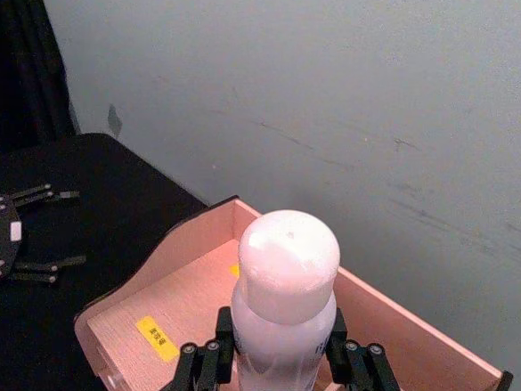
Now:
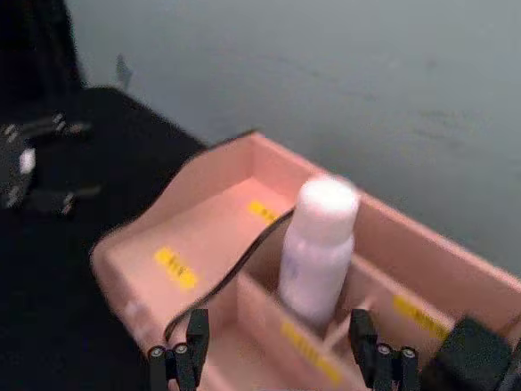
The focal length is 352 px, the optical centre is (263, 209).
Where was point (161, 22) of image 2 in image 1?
[151, 81]
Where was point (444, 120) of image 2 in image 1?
[413, 193]
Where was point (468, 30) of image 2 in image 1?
[428, 118]
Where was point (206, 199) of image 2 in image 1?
[188, 263]
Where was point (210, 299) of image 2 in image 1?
hidden
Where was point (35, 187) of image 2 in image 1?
[21, 256]
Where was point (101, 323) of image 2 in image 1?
[81, 389]
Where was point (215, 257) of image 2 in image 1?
[195, 326]
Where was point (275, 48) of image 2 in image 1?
[257, 115]
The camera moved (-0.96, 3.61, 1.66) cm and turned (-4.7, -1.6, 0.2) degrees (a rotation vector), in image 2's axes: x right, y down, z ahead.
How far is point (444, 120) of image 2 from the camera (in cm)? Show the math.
In image 1: (413, 193)
Lens distortion: small
Without the rotation = (413, 193) rotated by (4.7, 1.6, -0.2) degrees = (426, 163)
Parallax in y = 163 - 120 = 43 px
Pixels from centre = 163 - 209 = -46 px
Depth = (focal length * move down - pixels from centre * move ahead) / parallax = (352 * 3.61 - (-46) * 1.66) / 43 = (1270.72 - (-76.36)) / 43 = 1347.08 / 43 = 31.3 cm
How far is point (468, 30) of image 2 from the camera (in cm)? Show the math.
In image 1: (428, 118)
Lens distortion: small
Without the rotation = (428, 118) rotated by (4.7, 1.6, -0.2) degrees = (444, 84)
Parallax in y = 84 - 30 = 54 px
Pixels from centre = 84 - 209 = -125 px
Depth = (focal length * move down - pixels from centre * move ahead) / parallax = (352 * 3.61 - (-125) * 1.66) / 54 = (1270.72 - (-207.5)) / 54 = 1478.22 / 54 = 27.4 cm
